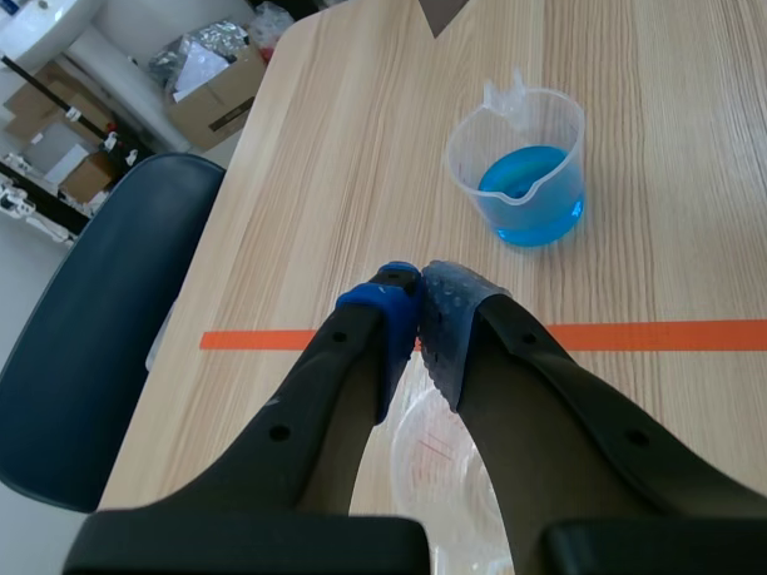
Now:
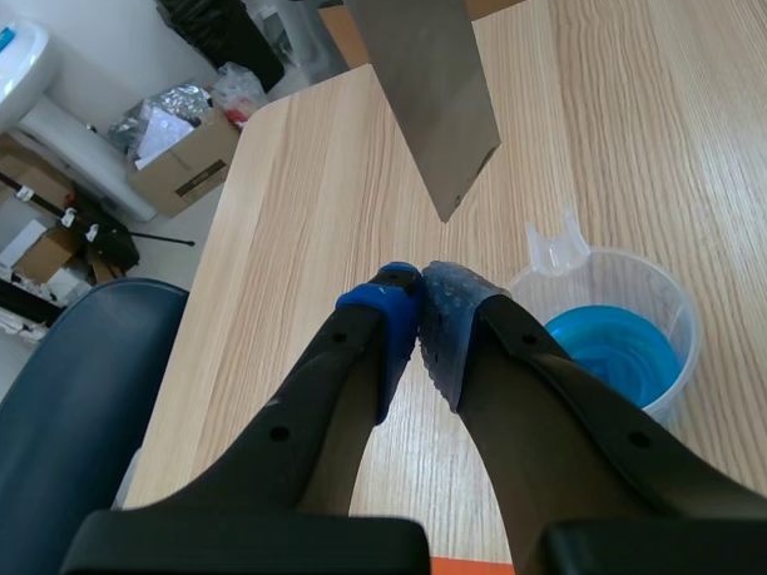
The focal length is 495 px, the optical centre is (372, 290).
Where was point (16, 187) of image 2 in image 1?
[66, 107]
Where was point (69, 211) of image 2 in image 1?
[112, 134]
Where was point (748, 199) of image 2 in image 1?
[664, 80]
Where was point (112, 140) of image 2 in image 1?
[151, 73]
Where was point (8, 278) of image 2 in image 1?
[55, 194]
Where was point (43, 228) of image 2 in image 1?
[85, 153]
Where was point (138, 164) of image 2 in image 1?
[176, 97]
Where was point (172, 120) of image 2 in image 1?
[209, 56]
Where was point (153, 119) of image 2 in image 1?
[191, 54]
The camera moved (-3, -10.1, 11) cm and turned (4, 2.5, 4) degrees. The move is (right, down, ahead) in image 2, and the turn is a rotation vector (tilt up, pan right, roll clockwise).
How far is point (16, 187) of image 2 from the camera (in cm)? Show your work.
Same point in image 1: (66, 107)
Lens distortion: small
Corrected for the turn = (66, 107) rotated by (-4, -2.5, -4) degrees = (31, 163)
Parallax in y = 163 - 187 = -24 px
Pixels from centre = 163 - 290 = -127 px
Depth = (focal length * move down - pixels from centre * move ahead) / parallax = (495 * (-10.1) - (-127) * 11) / (-24) = (-4999.5 - (-1397)) / (-24) = -3602.5 / (-24) = 150.1 cm
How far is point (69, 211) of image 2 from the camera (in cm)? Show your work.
Same point in image 1: (112, 134)
Lens distortion: small
Corrected for the turn = (112, 134) rotated by (-4, -2.5, -4) degrees = (80, 187)
Parallax in y = 187 - 211 = -24 px
Pixels from centre = 187 - 290 = -103 px
Depth = (focal length * move down - pixels from centre * move ahead) / parallax = (495 * (-10.1) - (-103) * 11) / (-24) = (-4999.5 - (-1133)) / (-24) = -3866.5 / (-24) = 161.1 cm
